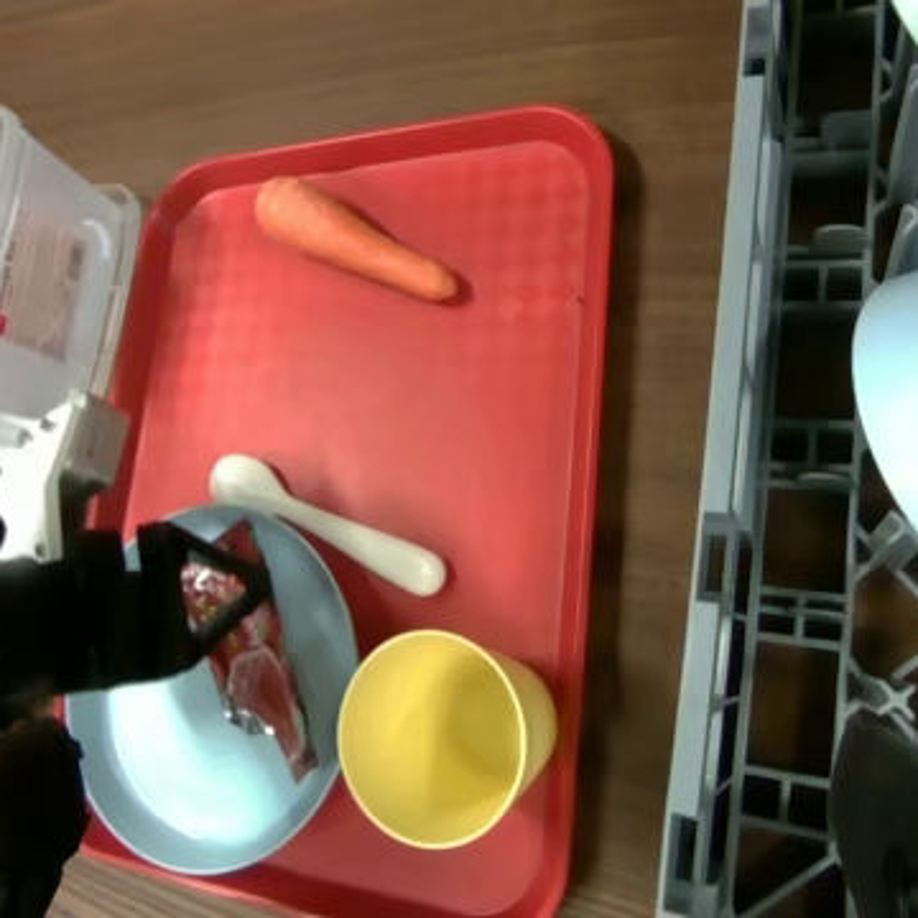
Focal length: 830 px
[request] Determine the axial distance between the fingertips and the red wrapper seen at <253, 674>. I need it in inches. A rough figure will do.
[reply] 10
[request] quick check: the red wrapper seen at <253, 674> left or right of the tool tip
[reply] left
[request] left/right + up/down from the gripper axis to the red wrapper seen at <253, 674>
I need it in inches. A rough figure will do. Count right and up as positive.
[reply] (-4, -7)
